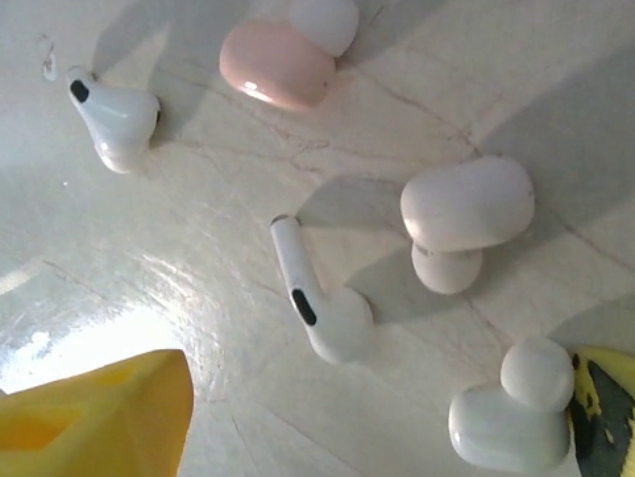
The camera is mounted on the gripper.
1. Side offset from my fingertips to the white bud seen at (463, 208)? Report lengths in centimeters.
Right 1.3 cm.
